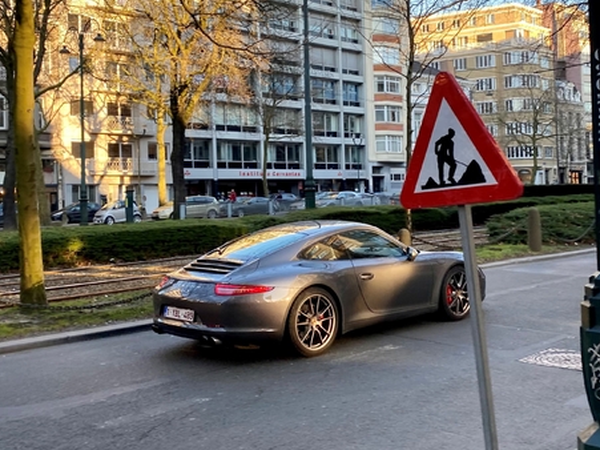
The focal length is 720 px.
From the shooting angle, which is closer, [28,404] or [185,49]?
[28,404]

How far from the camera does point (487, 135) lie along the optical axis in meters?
3.29

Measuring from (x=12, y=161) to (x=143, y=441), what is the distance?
76.9 ft

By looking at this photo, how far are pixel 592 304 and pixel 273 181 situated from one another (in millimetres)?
69701

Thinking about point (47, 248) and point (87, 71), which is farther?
point (87, 71)

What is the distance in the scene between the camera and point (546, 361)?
7.30 metres

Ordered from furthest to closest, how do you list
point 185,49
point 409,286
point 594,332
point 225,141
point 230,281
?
point 225,141 → point 185,49 → point 409,286 → point 230,281 → point 594,332

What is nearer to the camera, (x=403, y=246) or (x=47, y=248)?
(x=403, y=246)

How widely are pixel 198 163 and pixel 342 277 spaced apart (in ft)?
194

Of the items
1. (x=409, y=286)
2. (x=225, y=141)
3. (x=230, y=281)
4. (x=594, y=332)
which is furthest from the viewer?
(x=225, y=141)

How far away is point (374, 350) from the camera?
310 inches

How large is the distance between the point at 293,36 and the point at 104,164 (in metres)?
18.9

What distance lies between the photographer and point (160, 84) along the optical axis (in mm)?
30783

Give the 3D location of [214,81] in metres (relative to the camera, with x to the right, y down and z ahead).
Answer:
(-3.61, -6.07, 30.38)

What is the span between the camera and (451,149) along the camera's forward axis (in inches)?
137

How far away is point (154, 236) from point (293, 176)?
179 ft

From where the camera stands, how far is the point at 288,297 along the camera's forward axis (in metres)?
7.34

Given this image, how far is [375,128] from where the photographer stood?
78891 millimetres

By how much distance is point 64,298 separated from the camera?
12.6 meters

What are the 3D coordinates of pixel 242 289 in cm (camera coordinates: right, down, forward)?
(-57, 64, 721)

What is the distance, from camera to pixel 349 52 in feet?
251

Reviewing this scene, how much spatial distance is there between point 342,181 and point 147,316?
67.6 metres

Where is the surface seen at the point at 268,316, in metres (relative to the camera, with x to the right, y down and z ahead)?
(-0.32, 0.91, 7.23)
